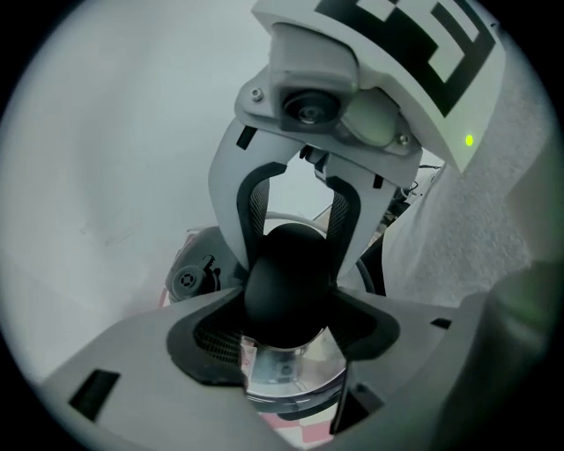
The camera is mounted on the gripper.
Q: Can you tell how far the black valve at (190, 280) is from the camera in centimeters?
A: 8.7
Q: which one is more distant the rounded black knob at (286, 283) or point (254, 255)
A: point (254, 255)
Q: Compute the depth of point (241, 164) in camera coordinates. Measure in centimeters.
A: 7.9
Q: What's the camera's distance to point (384, 190) in centimeters?
A: 7.7
Q: In this picture, how far from the camera is point (279, 168) in centimeters?
A: 8.1
Q: does point (173, 181) sit closer to the lens than point (225, 278) does
A: Nope.
